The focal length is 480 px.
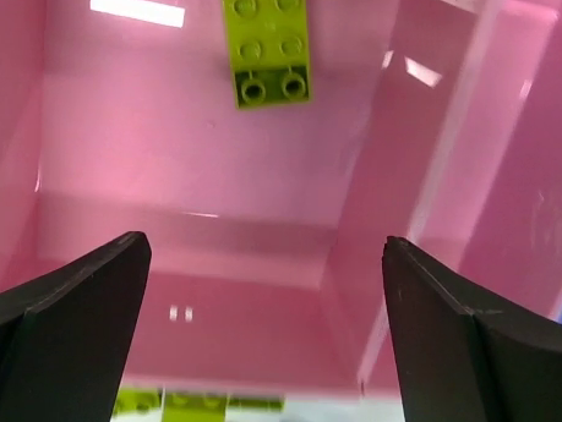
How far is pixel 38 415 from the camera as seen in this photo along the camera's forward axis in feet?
0.282

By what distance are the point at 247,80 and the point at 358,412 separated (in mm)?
219

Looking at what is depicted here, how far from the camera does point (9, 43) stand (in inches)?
6.24

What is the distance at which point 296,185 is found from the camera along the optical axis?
0.231 metres

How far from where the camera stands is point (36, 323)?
0.277 ft

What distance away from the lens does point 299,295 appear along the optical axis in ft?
0.815

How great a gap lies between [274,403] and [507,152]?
17.7 cm

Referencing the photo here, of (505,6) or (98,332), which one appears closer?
(98,332)

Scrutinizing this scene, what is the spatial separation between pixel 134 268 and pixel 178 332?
75mm

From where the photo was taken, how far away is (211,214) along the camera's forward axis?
0.762 feet

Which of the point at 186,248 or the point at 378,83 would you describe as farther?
the point at 186,248

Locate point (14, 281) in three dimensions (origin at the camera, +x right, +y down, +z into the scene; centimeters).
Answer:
(-11.1, 2.9, 20.0)

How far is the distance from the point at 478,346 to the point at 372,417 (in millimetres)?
255

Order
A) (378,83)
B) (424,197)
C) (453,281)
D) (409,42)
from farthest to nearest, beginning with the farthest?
1. (378,83)
2. (409,42)
3. (424,197)
4. (453,281)

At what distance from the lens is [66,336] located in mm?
96

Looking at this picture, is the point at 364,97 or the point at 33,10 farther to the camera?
the point at 364,97

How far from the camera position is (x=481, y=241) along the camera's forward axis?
24.7 cm

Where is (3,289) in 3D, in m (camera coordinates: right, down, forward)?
(-0.109, 0.031, 0.189)

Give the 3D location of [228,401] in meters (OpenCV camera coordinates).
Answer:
(-0.027, 0.098, 0.251)

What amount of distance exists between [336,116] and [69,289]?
152 mm

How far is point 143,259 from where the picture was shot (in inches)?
5.80

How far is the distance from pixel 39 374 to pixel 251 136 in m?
0.150

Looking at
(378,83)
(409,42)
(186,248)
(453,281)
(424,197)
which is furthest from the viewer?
(186,248)
